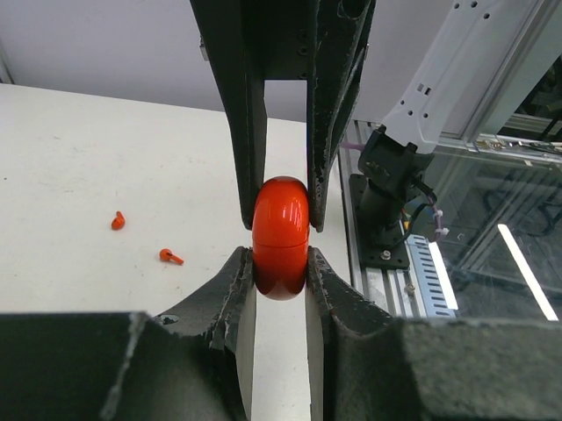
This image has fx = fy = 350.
### Find the depth of the spot at (393,93).
72.5 centimeters

### Guess how far the spot at (221,276) is from the lens.
10.7 centimeters

### From the camera, how far is the spot at (501,187)?
65.1 centimeters

